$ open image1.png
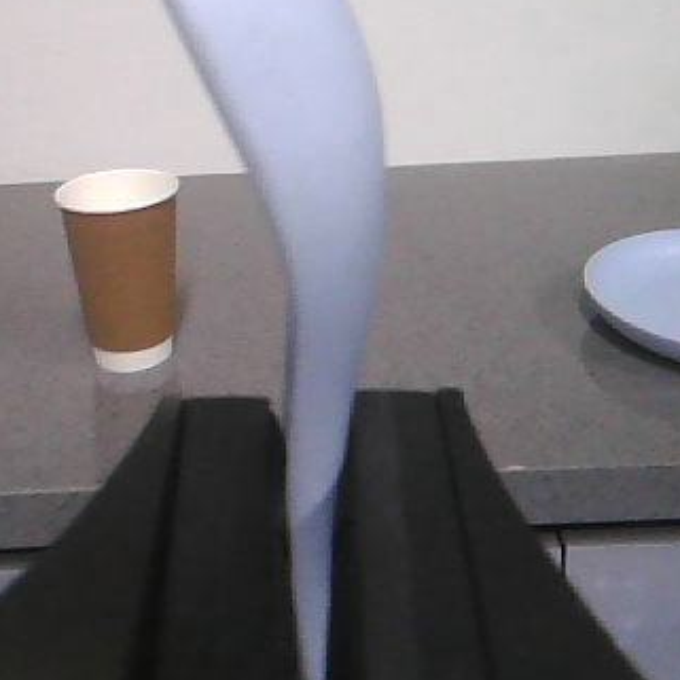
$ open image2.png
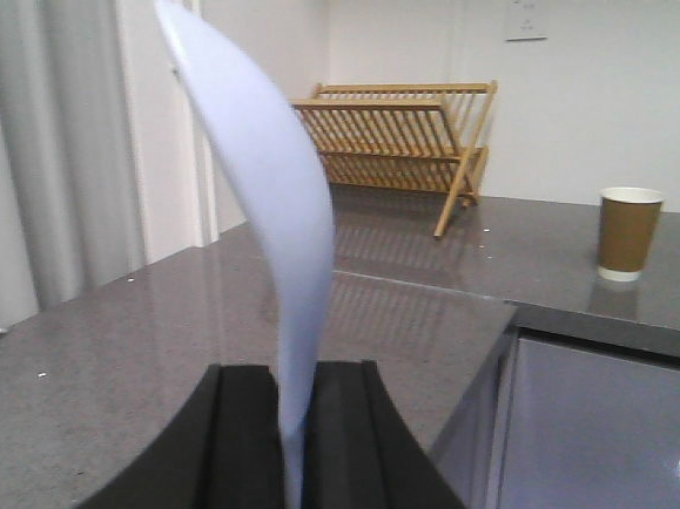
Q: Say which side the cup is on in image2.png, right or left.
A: right
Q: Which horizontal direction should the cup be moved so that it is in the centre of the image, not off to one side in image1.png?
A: right
